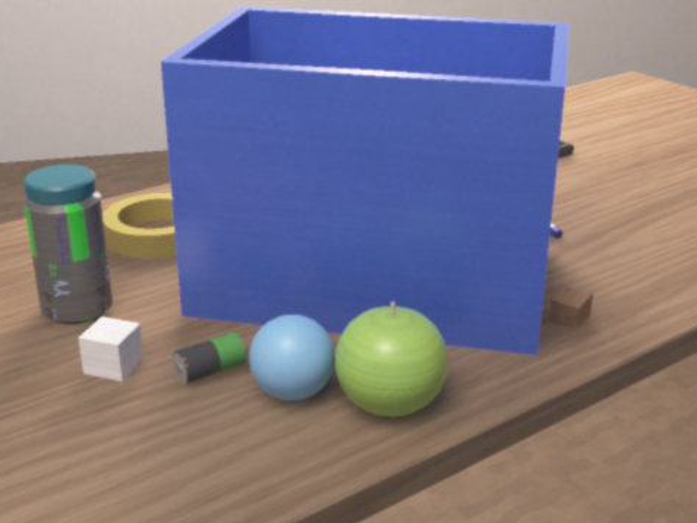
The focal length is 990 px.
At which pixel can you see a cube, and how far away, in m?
[112,349], 0.743 m

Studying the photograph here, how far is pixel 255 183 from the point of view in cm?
77.7

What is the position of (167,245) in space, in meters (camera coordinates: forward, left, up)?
(0.944, 0.172, 0.015)

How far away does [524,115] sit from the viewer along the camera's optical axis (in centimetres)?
70.8

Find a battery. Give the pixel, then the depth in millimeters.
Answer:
[208, 358], 747 millimeters

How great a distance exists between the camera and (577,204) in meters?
1.069

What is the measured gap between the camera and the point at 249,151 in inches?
30.14

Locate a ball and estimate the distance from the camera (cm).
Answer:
(292, 358), 69.6 cm

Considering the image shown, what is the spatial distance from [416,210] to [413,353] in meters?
0.131

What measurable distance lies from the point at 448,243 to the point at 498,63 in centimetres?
21.1

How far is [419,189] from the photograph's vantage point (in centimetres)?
75.0

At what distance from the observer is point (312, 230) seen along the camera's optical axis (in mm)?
784

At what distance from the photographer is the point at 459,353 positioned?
793 millimetres

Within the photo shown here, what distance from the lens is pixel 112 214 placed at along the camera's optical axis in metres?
0.979

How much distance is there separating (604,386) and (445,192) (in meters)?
0.199

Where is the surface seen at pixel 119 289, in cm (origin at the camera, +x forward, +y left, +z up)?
(88.9, 20.5, -2.5)

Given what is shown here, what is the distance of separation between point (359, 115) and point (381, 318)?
15.5 centimetres
